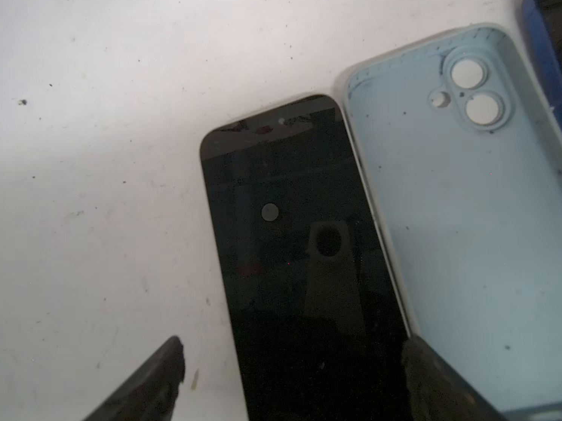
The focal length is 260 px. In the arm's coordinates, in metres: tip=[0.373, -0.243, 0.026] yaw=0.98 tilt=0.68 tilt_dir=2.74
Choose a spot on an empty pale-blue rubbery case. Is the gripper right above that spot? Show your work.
Empty pale-blue rubbery case: at (479, 218)
Spot straight below the gripper: (293, 341)
Offset right in the picture ≈ 0.079 m
Offset up in the picture ≈ 0.046 m
Picture right, in the arm's axes = (cos(yaw), sin(yaw)) = (cos(0.98), sin(0.98)) = (0.557, 0.830)
Picture up, in the arm's axes = (-sin(yaw), cos(yaw)) = (-0.830, 0.557)
Move = offset right × picture right + offset up × picture up = 0.079 × (0.557, 0.830) + 0.046 × (-0.830, 0.557) = (0.006, 0.091) m
New position = tip + move = (0.373, -0.243) + (0.006, 0.091) = (0.379, -0.152) m
Length of the move = √(0.006² + 0.091²) = 0.091 m
Lined up (within 0.02 m)? 0.091 ≥ 0.02, so no
